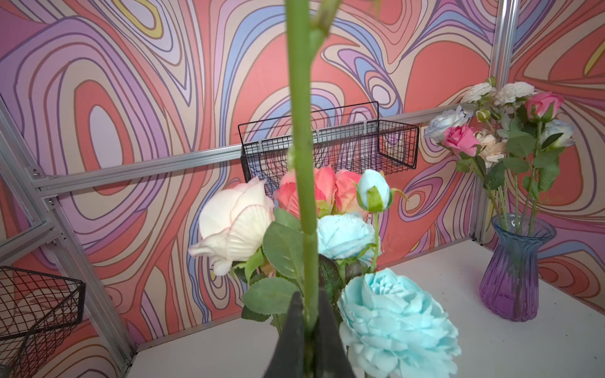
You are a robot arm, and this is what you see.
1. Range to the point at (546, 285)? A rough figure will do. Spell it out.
fifty-seven centimetres
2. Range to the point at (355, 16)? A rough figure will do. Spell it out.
fifty-four centimetres
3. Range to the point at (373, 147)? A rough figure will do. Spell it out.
sixty-four centimetres
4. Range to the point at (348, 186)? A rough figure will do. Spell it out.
twenty-four centimetres
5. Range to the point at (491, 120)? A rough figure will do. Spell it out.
fifty-seven centimetres
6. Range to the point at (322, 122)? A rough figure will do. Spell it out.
fifty-nine centimetres
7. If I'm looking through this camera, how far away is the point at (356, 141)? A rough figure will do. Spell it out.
sixty-two centimetres
